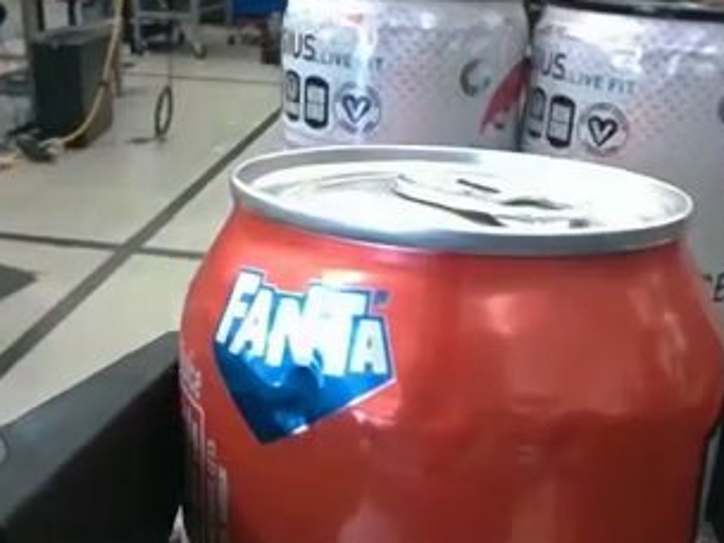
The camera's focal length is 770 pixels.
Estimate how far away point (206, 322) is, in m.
0.080
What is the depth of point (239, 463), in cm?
7.6
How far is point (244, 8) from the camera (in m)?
5.962
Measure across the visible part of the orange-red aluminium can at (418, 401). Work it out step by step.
Actual size ≈ 5.6 cm
Opposite edges: (184, 401), (720, 401)
Apparent size = 720 - 184 = 536 px
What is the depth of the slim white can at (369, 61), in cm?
16.8
